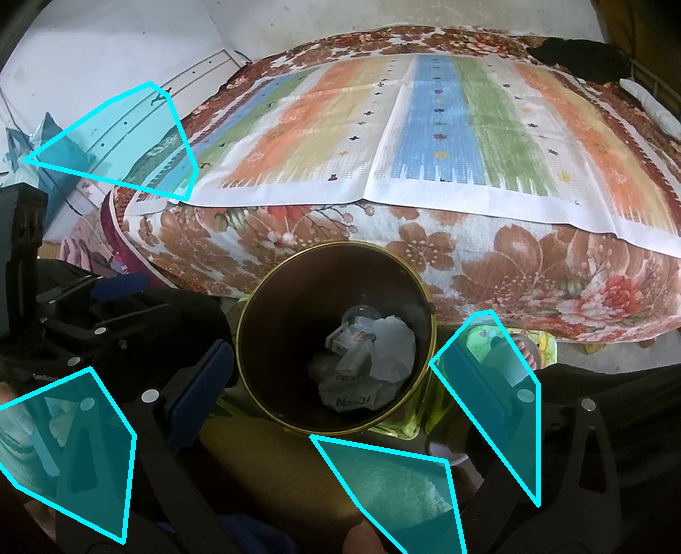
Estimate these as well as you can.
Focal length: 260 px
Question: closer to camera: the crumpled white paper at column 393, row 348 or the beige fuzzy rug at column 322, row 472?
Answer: the beige fuzzy rug

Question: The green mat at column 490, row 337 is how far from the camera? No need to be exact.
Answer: about 445 millimetres

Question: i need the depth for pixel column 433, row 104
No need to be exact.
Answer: about 425 millimetres

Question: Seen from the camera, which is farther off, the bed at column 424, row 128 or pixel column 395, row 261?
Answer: the bed at column 424, row 128

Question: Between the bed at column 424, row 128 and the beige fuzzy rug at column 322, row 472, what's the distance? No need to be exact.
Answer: about 503 millimetres

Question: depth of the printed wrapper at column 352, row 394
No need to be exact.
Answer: about 374 millimetres

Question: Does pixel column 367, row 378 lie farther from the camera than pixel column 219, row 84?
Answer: no

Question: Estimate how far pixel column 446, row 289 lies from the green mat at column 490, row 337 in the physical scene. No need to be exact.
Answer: about 190 millimetres

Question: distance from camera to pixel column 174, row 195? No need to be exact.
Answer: about 447 millimetres

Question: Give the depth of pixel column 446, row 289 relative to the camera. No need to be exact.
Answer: about 369 millimetres

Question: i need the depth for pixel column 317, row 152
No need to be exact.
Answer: about 398 millimetres

